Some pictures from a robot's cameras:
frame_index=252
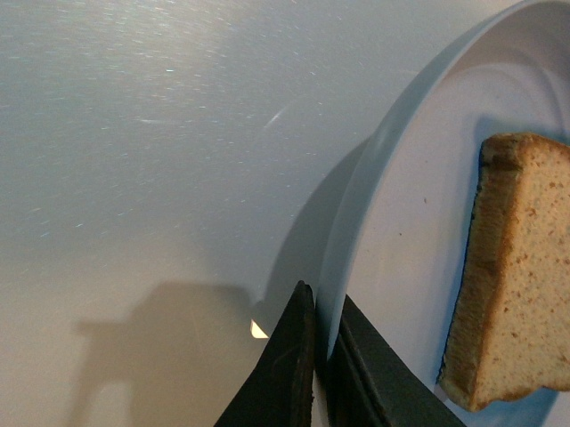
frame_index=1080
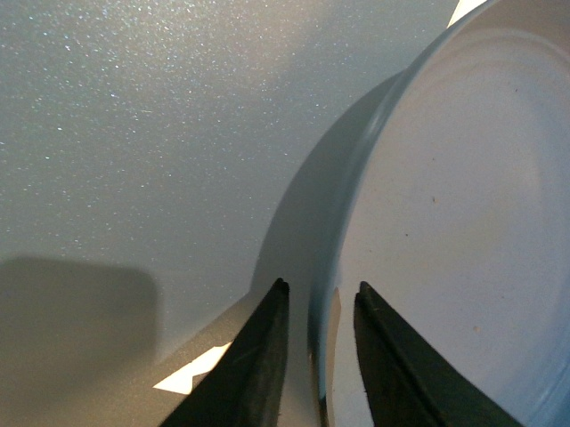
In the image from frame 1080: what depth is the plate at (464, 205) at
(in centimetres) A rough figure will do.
14
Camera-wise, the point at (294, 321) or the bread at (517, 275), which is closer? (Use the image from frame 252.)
point at (294, 321)
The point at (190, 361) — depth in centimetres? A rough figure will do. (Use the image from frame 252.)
16
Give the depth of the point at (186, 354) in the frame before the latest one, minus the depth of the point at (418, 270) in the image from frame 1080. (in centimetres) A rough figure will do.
3
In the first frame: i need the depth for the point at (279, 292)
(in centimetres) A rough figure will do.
17
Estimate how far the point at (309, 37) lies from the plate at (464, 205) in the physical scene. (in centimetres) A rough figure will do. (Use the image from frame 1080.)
8
